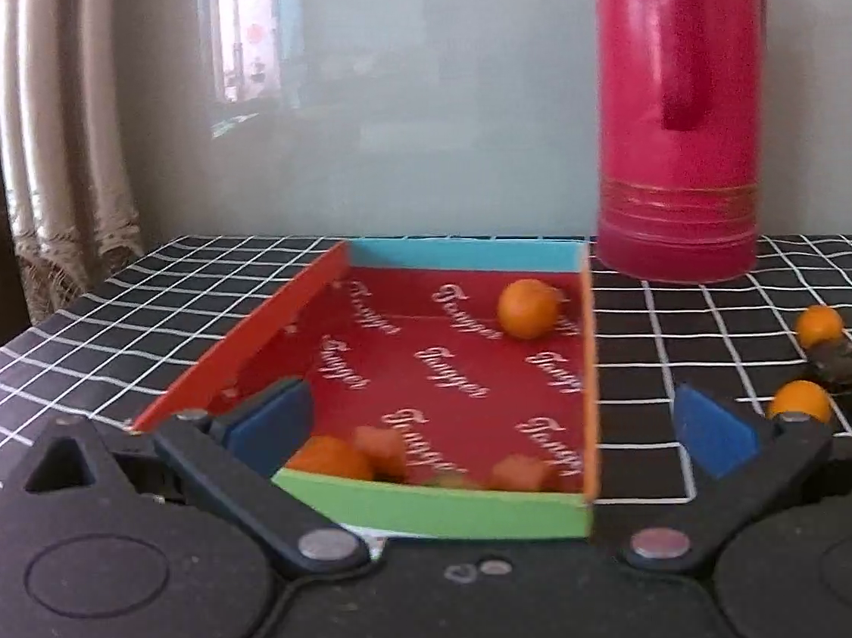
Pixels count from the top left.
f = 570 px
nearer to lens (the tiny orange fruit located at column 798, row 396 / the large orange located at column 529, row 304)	the tiny orange fruit
